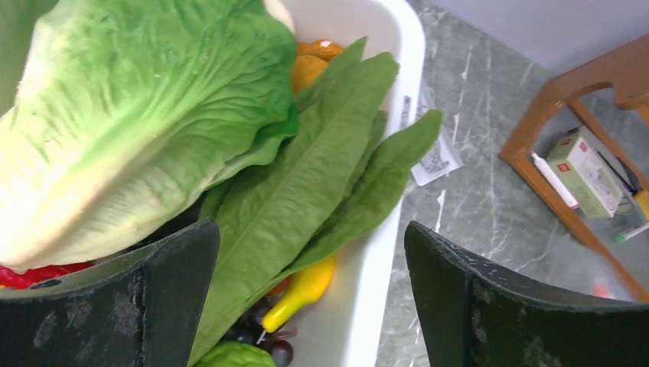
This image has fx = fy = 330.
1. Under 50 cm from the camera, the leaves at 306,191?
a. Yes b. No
a
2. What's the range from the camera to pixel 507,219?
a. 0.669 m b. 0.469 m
b
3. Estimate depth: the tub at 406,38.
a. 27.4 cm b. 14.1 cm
a
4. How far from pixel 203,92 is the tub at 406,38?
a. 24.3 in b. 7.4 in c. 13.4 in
b
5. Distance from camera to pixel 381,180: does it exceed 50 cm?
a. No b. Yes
a
